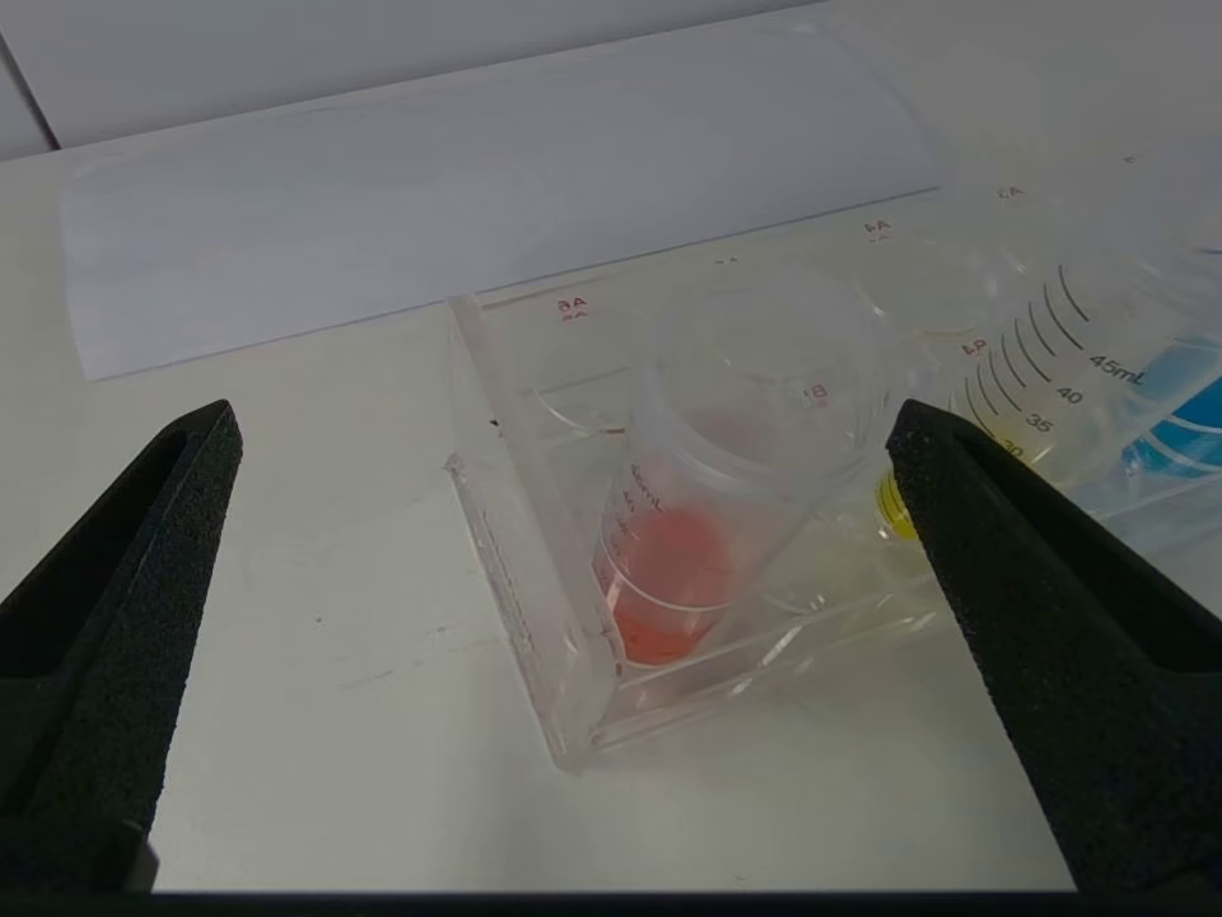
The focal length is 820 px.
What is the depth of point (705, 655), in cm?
20.2
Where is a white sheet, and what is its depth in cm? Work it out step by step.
Pixel: (456, 217)
Edge pixels: (64, 270), (884, 86)
Apparent span = √((884 - 64)² + (270 - 86)²) = 840 px
Physical span ≈ 30.8 cm
Distance = focal length · physical span / apparent span = 820 · 30.8 / 840 = 30.1 cm
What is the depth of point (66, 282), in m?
0.255
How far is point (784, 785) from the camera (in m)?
0.191
